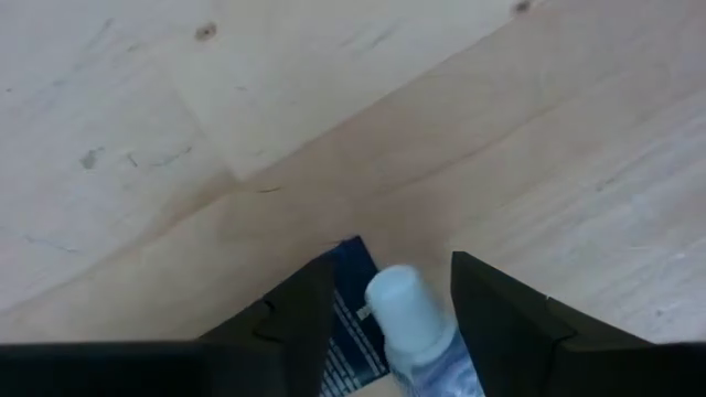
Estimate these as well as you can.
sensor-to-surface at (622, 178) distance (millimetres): 105
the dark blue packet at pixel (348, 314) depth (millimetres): 105
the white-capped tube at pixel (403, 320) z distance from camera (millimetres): 99
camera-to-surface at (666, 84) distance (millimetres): 99
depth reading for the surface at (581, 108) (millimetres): 98
